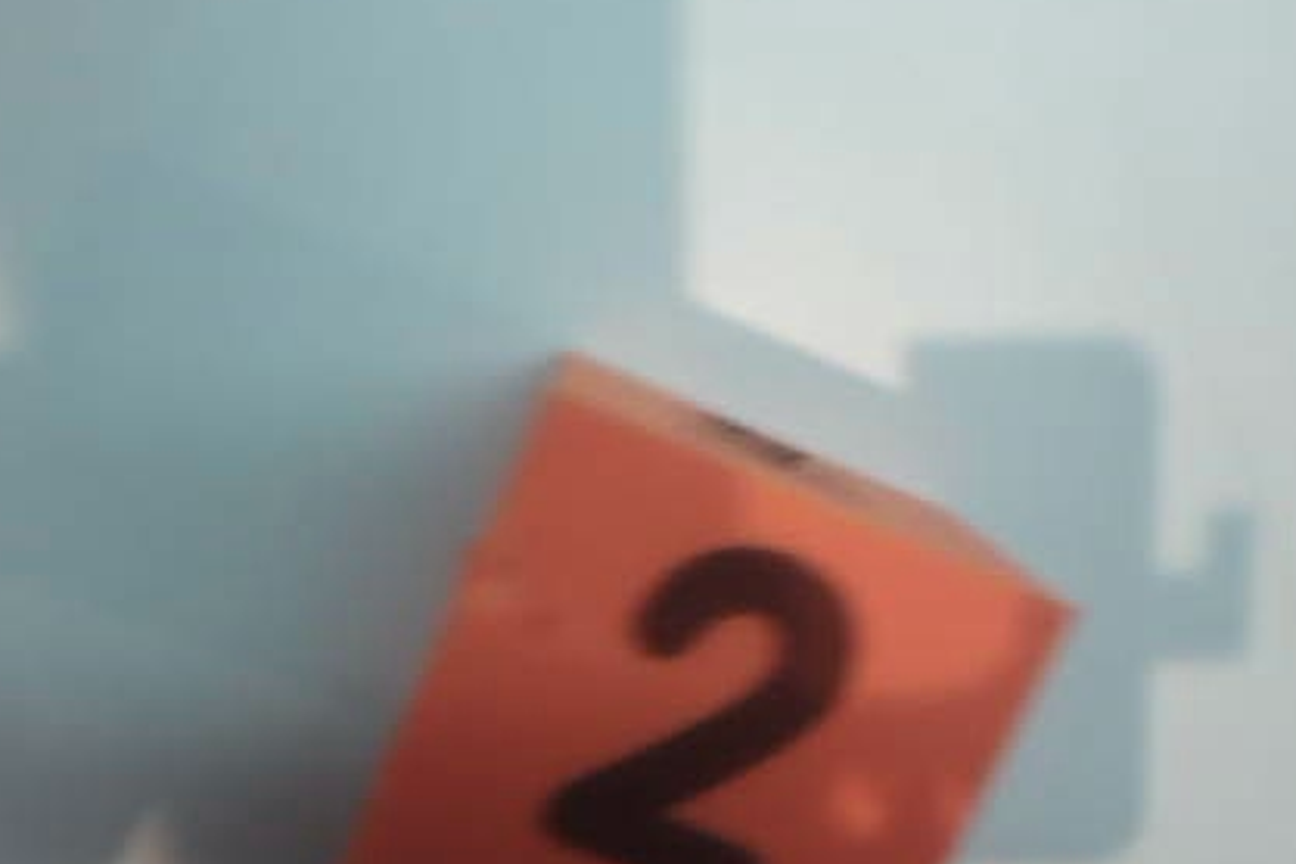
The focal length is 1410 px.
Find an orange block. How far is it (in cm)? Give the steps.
Pixel: (725, 688)
Edge pixels: (445, 628), (954, 845)
Size in the image = sqrt((954 - 445)**2 + (845 - 628)**2) = 553 px
Actual size ~ 4.9 cm
Depth = focal length * actual size / size in the image = 1410 * 4.9 / 553 = 12.5 cm
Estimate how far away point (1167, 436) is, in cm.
17.4
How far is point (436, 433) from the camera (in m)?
0.169
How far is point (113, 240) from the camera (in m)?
0.163
